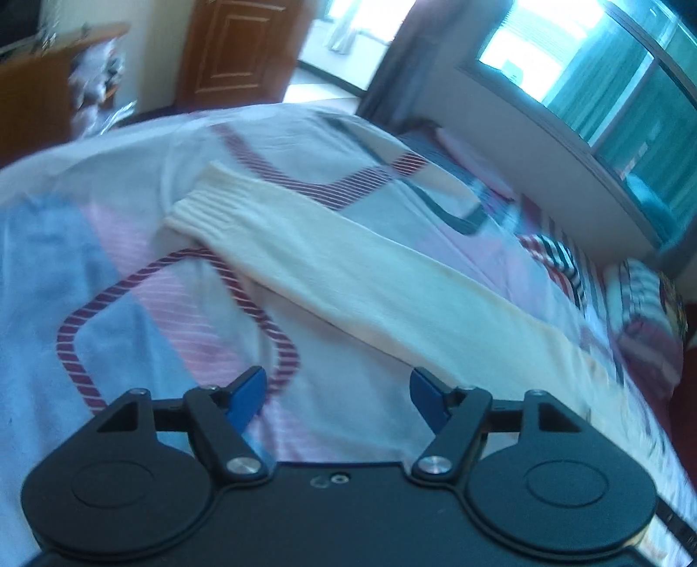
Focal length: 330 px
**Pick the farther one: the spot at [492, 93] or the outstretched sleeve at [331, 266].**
spot at [492, 93]

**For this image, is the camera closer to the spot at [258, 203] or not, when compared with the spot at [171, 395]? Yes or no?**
No

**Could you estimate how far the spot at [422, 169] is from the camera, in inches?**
13.6

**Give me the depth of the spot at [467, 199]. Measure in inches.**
14.4

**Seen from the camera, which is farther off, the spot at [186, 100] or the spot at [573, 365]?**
spot at [186, 100]

